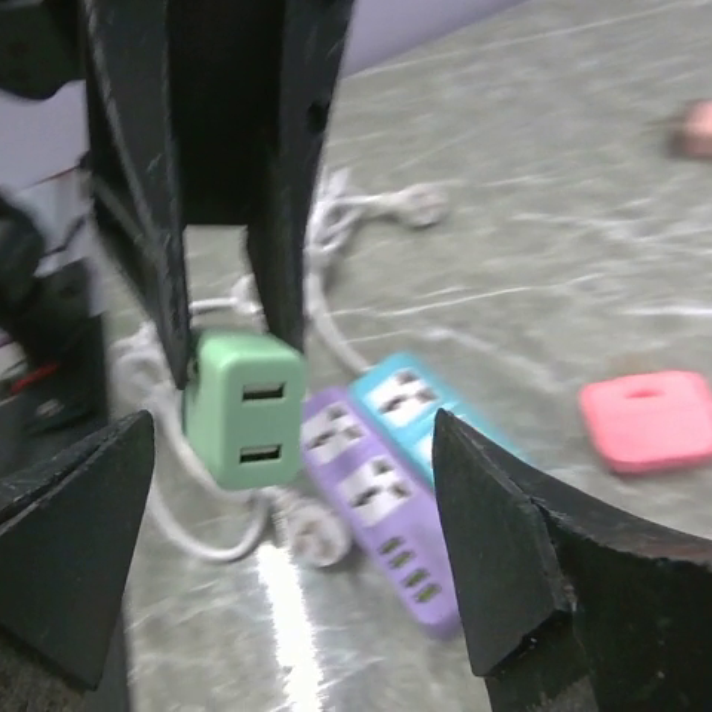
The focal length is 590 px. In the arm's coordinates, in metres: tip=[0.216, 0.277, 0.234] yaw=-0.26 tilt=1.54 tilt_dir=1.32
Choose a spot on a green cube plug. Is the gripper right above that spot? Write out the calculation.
Green cube plug: at (245, 393)
Going straight down, the gripper lands at: (416, 628)
Error right in the picture ≈ -0.013 m
Error up in the picture ≈ 0.012 m
Picture right, in the arm's axes = (cos(yaw), sin(yaw)) = (cos(-0.26), sin(-0.26)) = (0.966, -0.257)
Picture up, in the arm's axes = (-sin(yaw), cos(yaw)) = (0.257, 0.966)
Move = error right × picture right + error up × picture up = -0.013 × (0.966, -0.257) + 0.012 × (0.257, 0.966) = (-0.009, 0.015) m
New position = tip + move = (0.216, 0.277) + (-0.009, 0.015) = (0.207, 0.292) m
Distance to move = √((-0.009)² + 0.015²) = 0.017 m
Lined up (within 0.02 m)? 0.017 < 0.02, so yes
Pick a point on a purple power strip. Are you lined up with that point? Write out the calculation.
Purple power strip: at (390, 512)
Going straight down, the gripper lands at: (416, 628)
Error right in the picture ≈ -0.004 m
Error up in the picture ≈ 0.055 m
Picture right, in the arm's axes = (cos(yaw), sin(yaw)) = (cos(-0.26), sin(-0.26)) = (0.966, -0.257)
Picture up, in the arm's axes = (-sin(yaw), cos(yaw)) = (0.257, 0.966)
Move = error right × picture right + error up × picture up = -0.004 × (0.966, -0.257) + 0.055 × (0.257, 0.966) = (0.010, 0.054) m
New position = tip + move = (0.216, 0.277) + (0.010, 0.054) = (0.226, 0.331) m
Distance to move = √(0.010² + 0.054²) = 0.055 m
Lined up (within 0.02 m)? 0.055 ≥ 0.02, so no
